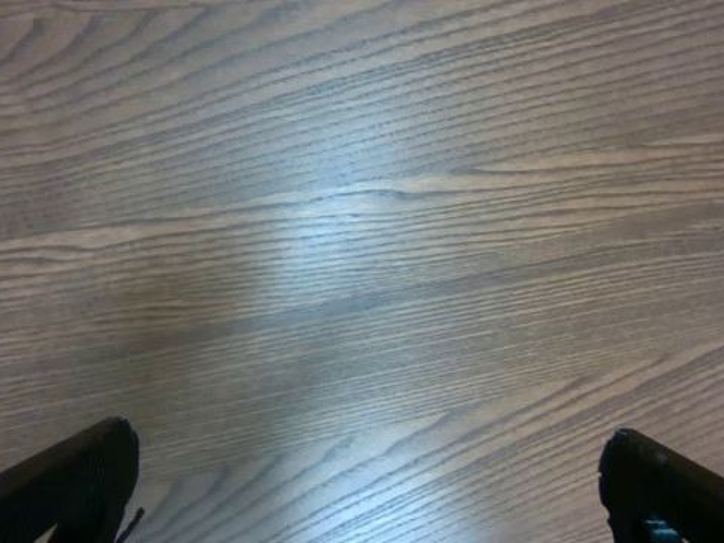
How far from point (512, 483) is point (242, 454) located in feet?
0.634

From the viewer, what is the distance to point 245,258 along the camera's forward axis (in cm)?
30.9

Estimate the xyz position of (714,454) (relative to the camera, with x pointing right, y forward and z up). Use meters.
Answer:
(0.286, 0.387, -0.149)

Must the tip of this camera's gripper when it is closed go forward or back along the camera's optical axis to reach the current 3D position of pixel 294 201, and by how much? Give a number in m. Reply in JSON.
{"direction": "forward", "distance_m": 0.218}

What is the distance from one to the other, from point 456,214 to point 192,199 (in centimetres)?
17.2

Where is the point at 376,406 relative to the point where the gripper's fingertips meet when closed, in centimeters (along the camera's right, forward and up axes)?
(0.9, 23.4, -5.7)

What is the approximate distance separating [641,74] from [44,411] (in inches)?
18.28

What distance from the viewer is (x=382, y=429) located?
33.1cm

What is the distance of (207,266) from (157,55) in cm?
12.9

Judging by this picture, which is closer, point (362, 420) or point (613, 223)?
point (362, 420)

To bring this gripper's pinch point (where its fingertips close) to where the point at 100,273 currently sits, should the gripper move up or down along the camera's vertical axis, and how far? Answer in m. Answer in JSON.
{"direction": "up", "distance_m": 0.033}

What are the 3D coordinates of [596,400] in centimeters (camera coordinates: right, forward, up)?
(17.7, 36.3, -9.7)

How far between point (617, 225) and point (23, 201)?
15.50 inches

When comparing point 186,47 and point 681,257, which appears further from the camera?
point 681,257

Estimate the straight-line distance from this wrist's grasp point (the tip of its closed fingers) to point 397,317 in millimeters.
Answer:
236

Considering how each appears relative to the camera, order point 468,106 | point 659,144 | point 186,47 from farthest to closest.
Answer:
point 659,144, point 468,106, point 186,47

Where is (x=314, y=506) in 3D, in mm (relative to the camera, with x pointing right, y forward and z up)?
(-31, 323, -155)

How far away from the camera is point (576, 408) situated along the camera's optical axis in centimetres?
36.0

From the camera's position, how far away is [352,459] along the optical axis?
0.327 m

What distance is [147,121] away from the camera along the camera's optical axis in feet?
0.966

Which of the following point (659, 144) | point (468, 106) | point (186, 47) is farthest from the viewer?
point (659, 144)

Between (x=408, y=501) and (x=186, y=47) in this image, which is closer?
(x=186, y=47)

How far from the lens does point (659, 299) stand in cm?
37.1

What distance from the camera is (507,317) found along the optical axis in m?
0.346

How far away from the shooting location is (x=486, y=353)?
344 mm

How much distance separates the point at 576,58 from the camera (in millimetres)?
350

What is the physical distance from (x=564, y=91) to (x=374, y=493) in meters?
0.314
